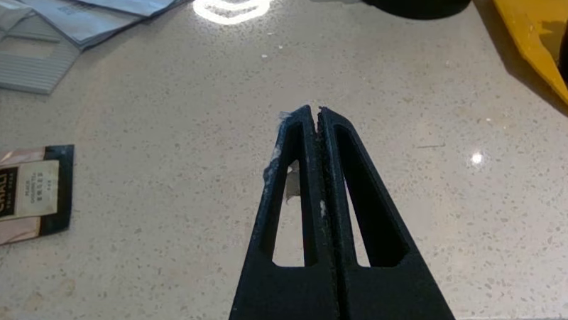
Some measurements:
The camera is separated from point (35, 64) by 45.8 centimeters.
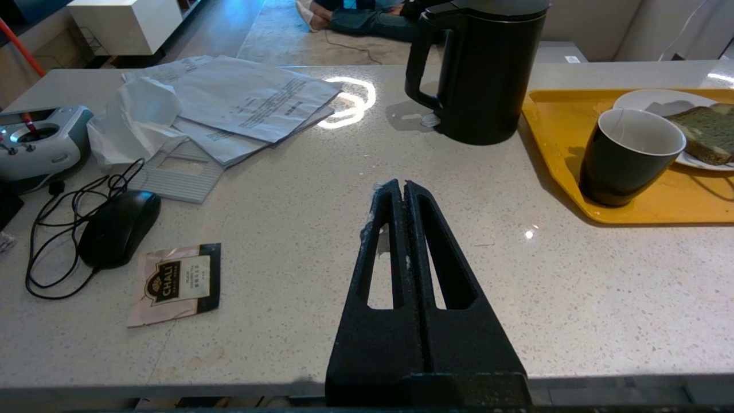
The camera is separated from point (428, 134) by 58.5 centimeters.
